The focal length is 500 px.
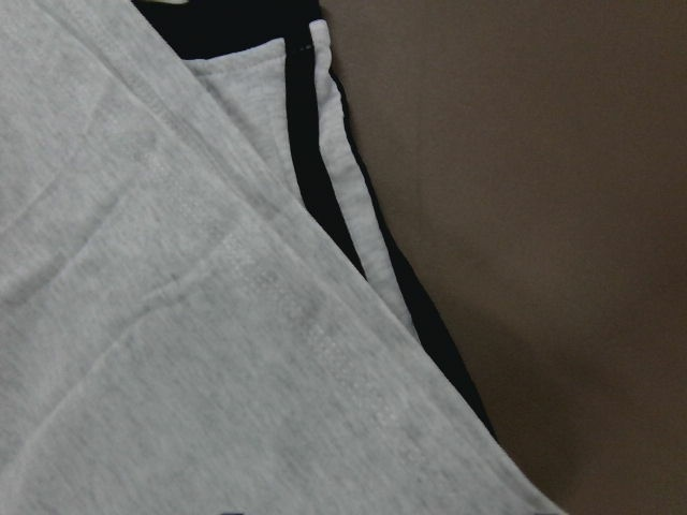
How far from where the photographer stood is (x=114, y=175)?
18.8 cm

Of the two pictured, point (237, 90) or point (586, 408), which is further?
point (237, 90)

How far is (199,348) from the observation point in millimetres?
174

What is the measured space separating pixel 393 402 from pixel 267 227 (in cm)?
7.4

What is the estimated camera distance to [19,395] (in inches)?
7.22

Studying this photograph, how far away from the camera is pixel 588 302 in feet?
0.541

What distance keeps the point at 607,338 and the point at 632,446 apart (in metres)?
0.035

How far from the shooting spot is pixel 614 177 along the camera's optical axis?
0.553ft

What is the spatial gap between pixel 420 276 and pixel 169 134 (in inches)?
4.23

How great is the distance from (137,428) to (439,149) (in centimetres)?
14.4

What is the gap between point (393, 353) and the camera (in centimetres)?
16.5

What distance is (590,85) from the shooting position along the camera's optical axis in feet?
0.568

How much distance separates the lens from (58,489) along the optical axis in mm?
174

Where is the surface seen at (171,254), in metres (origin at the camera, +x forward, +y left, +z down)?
(0.179, 0.062, 0.000)

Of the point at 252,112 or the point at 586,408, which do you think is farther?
the point at 252,112

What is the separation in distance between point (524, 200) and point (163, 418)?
0.480ft

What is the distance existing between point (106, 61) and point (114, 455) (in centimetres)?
14.8

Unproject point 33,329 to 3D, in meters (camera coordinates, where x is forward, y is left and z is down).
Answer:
(0.186, 0.116, 0.028)

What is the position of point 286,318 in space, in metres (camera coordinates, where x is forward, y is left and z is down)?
(0.170, 0.020, 0.021)

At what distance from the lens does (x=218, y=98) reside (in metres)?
0.186
